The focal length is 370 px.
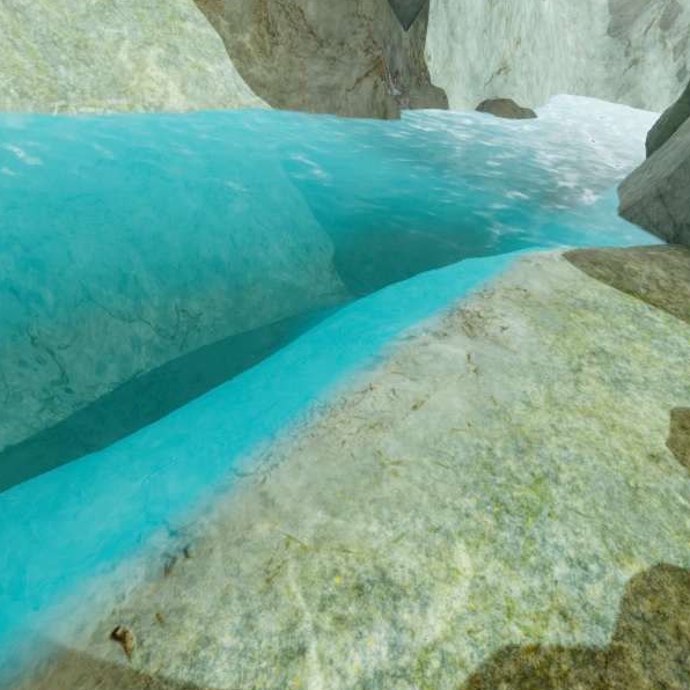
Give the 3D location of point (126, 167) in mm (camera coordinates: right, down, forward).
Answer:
(-7244, -5881, 12686)

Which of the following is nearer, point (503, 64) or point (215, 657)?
point (215, 657)

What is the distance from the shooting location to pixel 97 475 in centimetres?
536

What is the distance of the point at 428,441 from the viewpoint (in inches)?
194

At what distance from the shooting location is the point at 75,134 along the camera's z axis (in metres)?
12.2

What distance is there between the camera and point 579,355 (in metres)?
6.65

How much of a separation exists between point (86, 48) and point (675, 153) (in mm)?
19854

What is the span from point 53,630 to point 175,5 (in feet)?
65.8

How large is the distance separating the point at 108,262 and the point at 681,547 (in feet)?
48.5

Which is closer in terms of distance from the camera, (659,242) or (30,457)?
(30,457)

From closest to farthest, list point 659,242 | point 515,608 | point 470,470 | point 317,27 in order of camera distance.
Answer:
point 515,608, point 470,470, point 659,242, point 317,27

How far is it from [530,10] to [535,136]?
8.00 meters

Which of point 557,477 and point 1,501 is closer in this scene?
point 557,477

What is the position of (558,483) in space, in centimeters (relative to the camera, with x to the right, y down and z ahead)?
(279, 182, 472)

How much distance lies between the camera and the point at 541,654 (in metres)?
3.35

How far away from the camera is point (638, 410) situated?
231 inches

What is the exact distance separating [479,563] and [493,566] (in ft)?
0.50

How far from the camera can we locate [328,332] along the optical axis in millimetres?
7630

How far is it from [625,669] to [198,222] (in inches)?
571

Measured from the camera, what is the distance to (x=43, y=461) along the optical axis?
33.7 ft

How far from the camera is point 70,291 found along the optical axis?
37.9ft

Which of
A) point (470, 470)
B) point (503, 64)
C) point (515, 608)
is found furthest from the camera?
point (503, 64)

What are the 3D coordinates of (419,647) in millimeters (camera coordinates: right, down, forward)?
(673, 2726, 3239)
